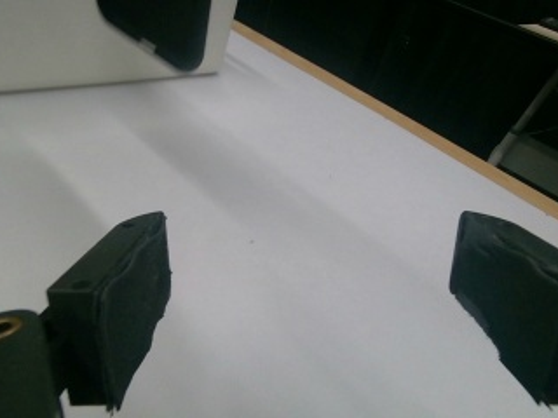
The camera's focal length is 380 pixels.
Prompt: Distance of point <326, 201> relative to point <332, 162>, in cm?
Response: ~6.1 cm

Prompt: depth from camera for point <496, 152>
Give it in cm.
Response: ~155.8 cm

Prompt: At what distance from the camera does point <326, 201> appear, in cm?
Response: ~29.7 cm

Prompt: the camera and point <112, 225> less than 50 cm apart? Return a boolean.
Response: True

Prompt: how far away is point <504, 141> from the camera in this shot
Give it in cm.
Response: ~152.8 cm

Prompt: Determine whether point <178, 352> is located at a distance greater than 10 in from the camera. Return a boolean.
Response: False

